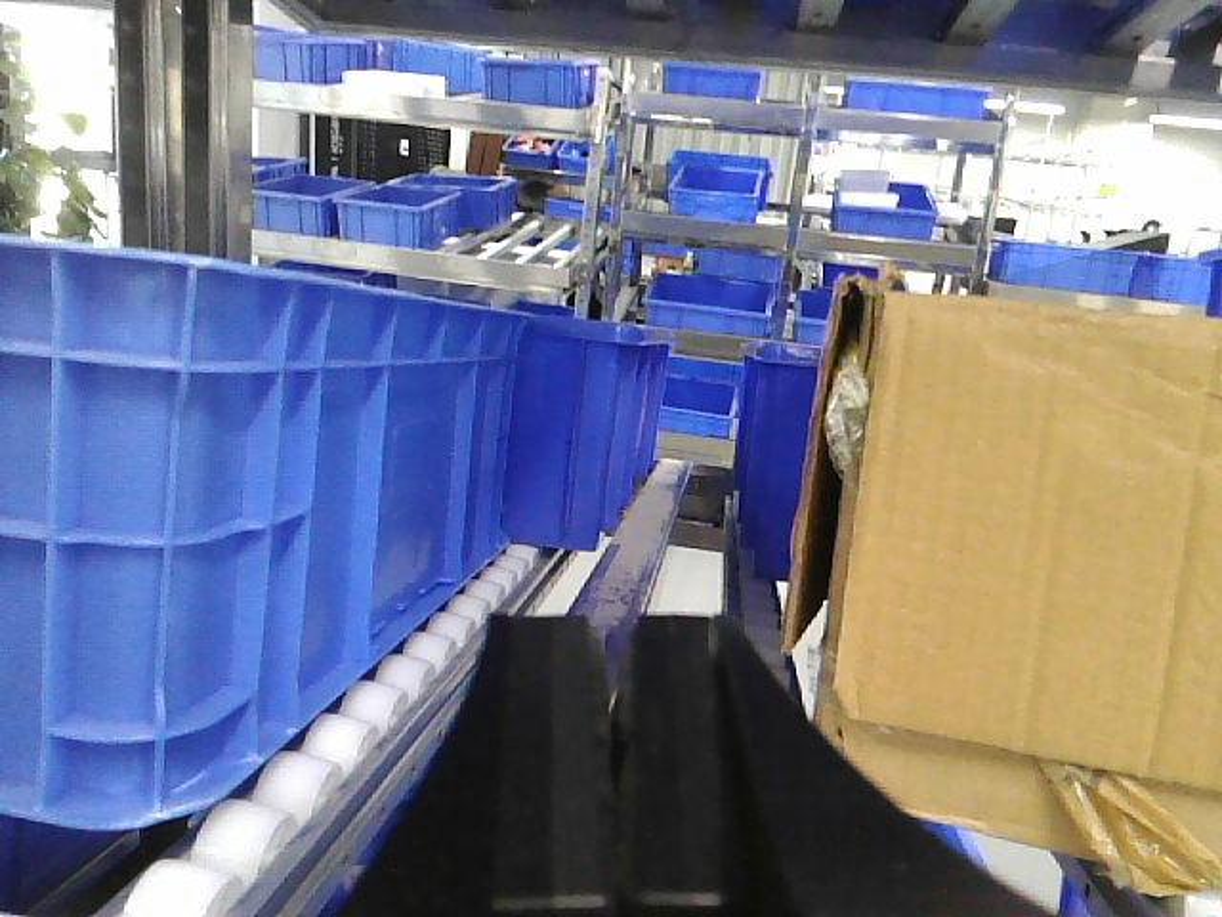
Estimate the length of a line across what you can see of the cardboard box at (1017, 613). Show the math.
Physical size ≈ 19.3 cm
Edges: (993, 834), (1052, 306)
Size in the image = sqrt((1052 - 993)^2 + (834 - 306)^2) = 531 px
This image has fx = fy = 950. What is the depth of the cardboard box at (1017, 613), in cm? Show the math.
Distance from the camera = focal length * physical size / size in the image = 950 * 19.3 / 531 = 34.5 cm
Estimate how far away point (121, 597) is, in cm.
27.3
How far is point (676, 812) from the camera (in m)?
0.081
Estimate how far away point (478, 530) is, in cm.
59.9
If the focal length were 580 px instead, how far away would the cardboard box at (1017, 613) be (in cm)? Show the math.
Distance from the camera = focal length * physical size / size in the image = 580 * 19.3 / 531 = 21.1 cm
